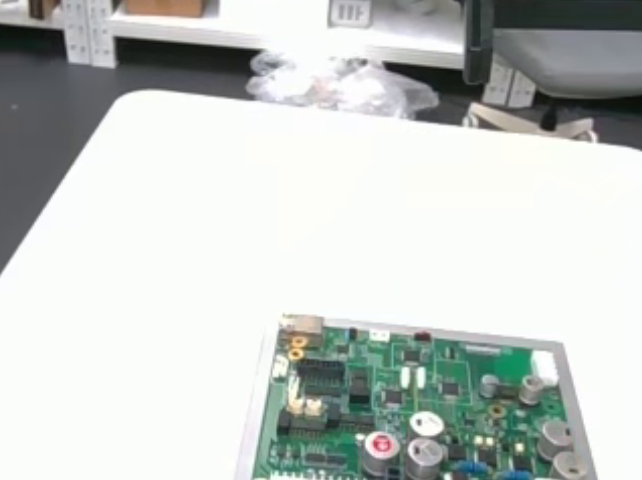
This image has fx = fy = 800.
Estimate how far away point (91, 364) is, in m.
0.652
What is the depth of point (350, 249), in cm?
82.8
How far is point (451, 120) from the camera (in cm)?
271.0
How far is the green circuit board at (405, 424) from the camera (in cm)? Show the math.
True size ≈ 15.8 cm
Edges: (264, 411), (541, 437)
Apparent size = √((541 - 264)² + (437 - 411)²) = 278 px
Depth = focal length · true size / apparent size = 800 · 15.8 / 278 = 45.5 cm
